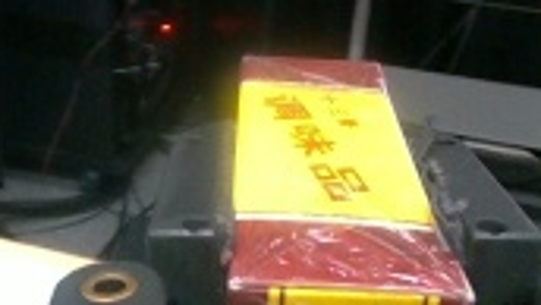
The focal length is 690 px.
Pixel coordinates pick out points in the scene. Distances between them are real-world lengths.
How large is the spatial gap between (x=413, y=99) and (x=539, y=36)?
1.278ft

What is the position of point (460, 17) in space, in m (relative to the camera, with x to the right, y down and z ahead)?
(0.504, -0.360, 1.835)

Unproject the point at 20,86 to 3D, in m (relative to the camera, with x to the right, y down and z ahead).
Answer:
(-0.616, -0.163, 1.659)

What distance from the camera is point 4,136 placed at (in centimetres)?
171.9

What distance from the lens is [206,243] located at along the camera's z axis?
0.07m

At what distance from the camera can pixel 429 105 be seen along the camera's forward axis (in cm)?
176.4

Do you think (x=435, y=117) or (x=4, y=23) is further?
(x=435, y=117)

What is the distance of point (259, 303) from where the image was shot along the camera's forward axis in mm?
69

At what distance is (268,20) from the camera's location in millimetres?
1653

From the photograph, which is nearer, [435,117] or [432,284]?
[432,284]

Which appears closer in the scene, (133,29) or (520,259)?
(520,259)

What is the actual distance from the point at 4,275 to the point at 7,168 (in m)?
1.37

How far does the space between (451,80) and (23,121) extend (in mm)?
1076

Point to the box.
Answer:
(334, 243)

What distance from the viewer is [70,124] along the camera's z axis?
1716 mm

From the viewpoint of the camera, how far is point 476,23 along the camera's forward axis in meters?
1.84

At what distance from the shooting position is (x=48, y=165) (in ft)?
5.80

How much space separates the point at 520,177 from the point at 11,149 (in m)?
1.49
